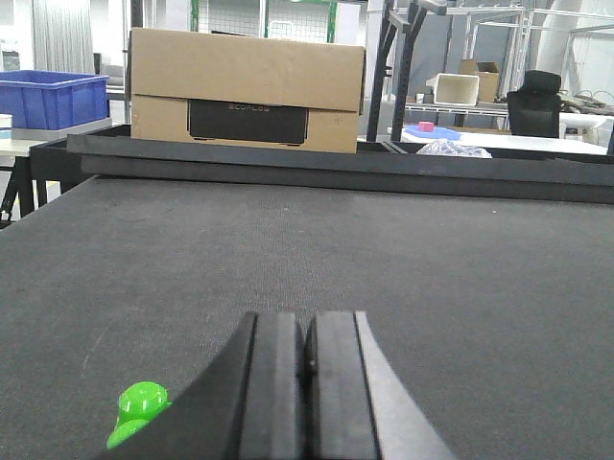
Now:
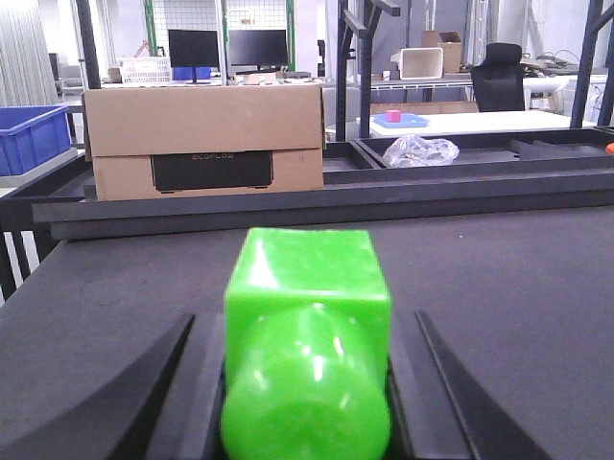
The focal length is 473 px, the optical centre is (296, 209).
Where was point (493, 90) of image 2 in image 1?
[528, 117]
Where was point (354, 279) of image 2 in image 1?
moved
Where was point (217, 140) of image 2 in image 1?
[255, 91]
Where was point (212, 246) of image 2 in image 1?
[239, 193]
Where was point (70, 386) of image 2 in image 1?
[88, 272]
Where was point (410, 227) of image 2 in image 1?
[441, 201]
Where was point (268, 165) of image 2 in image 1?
[302, 123]
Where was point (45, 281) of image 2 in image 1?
[71, 201]
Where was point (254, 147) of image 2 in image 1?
[291, 102]
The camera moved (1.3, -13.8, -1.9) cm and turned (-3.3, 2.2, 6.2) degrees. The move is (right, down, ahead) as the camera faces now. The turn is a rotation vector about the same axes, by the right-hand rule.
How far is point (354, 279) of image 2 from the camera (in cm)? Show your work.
In image 1: it moved, so can't triangulate
Depth by eye ~ 9.4 cm
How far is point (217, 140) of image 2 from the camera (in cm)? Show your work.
In image 1: (255, 91)
Lens distortion: small
Corrected for the turn = (255, 91) rotated by (3.3, -2.2, -6.2) degrees = (222, 67)
Parallax in y = 67 - 140 = -73 px
Pixels from centre = 67 - 209 = -142 px
Depth = (focal length * move down - pixels from centre * move ahead) / parallax = (473 * (-13.8) - (-142) * (-1.9)) / (-73) = (-6527.4 - 269.8) / (-73) = -6797.2 / (-73) = 93.1 cm
